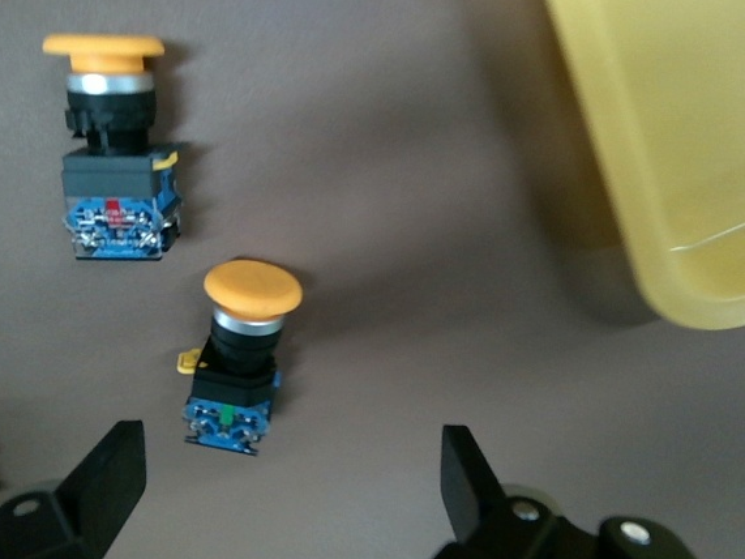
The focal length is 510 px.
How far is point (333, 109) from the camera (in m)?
0.201
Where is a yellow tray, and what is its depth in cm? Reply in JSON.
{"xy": [647, 7], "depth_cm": 18.7}
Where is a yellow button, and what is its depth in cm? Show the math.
Pixel: (253, 290)
Endpoints: (204, 283), (302, 297)
Apparent size = √((302 - 204)² + (297 - 283)²) = 99 px
Physical size ≈ 3.9 cm
Distance from the camera = focal length · physical size / apparent size = 510 · 3.9 / 99 = 20.1 cm
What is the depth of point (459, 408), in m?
0.244
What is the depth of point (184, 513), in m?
0.264
